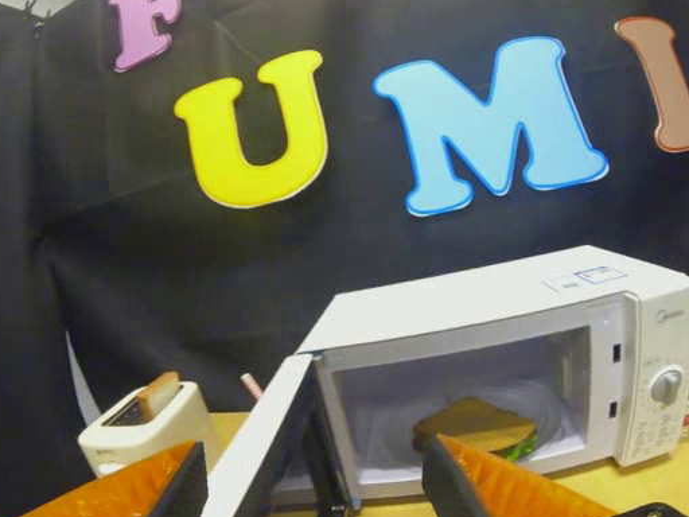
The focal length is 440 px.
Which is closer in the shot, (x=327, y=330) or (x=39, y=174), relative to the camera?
(x=327, y=330)

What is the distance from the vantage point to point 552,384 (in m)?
0.509

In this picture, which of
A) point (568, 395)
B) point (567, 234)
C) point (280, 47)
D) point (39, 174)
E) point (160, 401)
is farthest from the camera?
point (39, 174)

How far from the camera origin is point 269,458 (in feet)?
0.739

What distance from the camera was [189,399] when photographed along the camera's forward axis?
567 millimetres

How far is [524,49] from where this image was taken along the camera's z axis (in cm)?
64.9

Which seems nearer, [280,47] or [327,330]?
[327,330]

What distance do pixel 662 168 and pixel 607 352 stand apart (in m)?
0.486

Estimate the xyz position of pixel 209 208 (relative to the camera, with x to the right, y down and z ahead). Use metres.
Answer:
(-0.261, -0.114, 0.823)

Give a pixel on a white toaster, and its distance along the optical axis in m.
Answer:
(144, 427), 0.453 m

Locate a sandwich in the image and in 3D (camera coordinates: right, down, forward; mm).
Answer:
[475,427], at (151, 215, 447)

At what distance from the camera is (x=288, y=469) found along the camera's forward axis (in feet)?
0.860

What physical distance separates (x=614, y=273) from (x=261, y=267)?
600 mm

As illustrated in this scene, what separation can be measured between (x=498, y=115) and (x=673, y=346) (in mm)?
511

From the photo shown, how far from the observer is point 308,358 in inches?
15.15

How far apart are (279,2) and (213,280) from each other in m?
0.682

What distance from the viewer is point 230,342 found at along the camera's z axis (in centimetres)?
84.4

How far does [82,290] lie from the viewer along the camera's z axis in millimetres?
886

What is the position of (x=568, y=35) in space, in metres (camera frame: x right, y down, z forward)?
(0.412, -0.463, 0.625)

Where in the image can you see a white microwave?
(518, 310)
